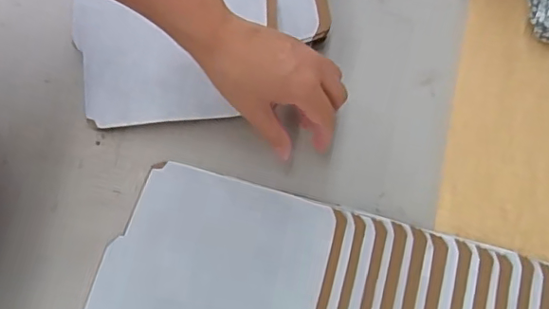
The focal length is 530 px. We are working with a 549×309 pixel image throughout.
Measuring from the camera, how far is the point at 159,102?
0.461m

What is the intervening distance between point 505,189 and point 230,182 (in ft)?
0.768

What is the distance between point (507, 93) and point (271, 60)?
0.233m

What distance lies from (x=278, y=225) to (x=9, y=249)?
0.728 ft

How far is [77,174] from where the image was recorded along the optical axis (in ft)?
1.521

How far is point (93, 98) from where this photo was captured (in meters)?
0.474

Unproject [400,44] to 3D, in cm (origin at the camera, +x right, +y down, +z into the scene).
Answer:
(11.7, -10.2, 48.4)

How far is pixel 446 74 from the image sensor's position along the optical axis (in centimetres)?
47.6

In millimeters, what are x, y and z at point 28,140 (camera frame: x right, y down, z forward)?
(-217, -12, 474)

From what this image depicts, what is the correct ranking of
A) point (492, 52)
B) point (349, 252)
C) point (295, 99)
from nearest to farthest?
point (295, 99) → point (349, 252) → point (492, 52)

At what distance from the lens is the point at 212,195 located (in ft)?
1.478

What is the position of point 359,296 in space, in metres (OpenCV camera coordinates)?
(0.068, 0.113, 0.424)

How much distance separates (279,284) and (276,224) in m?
0.048

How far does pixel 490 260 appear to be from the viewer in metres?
0.422

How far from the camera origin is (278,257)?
0.431 m

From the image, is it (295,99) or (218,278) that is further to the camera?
(218,278)

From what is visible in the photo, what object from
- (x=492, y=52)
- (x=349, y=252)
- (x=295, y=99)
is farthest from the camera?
(x=492, y=52)

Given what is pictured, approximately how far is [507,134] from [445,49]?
9.4cm

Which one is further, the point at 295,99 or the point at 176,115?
the point at 176,115

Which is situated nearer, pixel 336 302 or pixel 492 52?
pixel 336 302

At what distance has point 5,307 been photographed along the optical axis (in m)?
0.433

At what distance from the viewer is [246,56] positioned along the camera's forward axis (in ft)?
1.200

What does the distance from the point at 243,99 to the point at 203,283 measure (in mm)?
153
